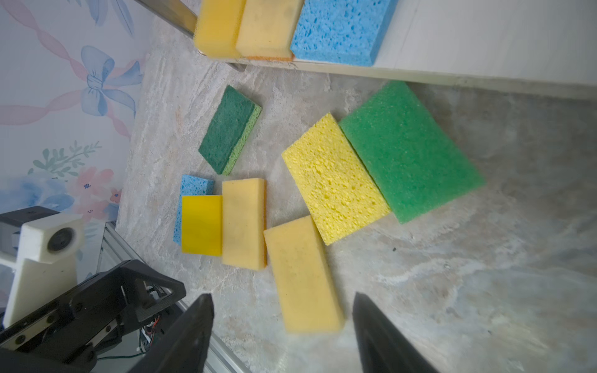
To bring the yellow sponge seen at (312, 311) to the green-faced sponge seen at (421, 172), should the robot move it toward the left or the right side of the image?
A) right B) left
A)

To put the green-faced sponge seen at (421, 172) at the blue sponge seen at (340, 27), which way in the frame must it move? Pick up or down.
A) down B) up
B)

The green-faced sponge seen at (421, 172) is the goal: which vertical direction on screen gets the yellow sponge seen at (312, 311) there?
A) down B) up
B)

